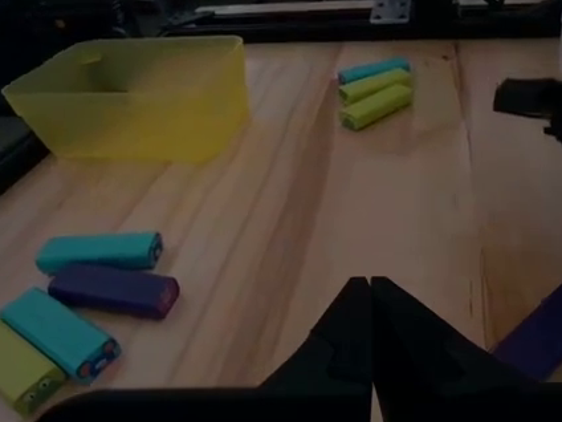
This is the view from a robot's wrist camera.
1. In this image, is pixel column 410, row 11 over 30cm away from the camera?
Yes.
2. What is the depth value of pixel column 497, row 52? In cm, please.
47.5cm.
3. Out of pixel column 219, row 120 and pixel column 501, row 44, which one is the farther away?
Pixel column 501, row 44.
4. For this image, determine the depth of pixel column 70, row 234. In cm, please.
33.5cm.
5. Tell me the distance from the viewpoint to pixel column 229, row 179. In cm, please.
35.9cm.
6. How far off is pixel column 497, row 52 from pixel column 501, row 44? In cm, please.
2.5cm.
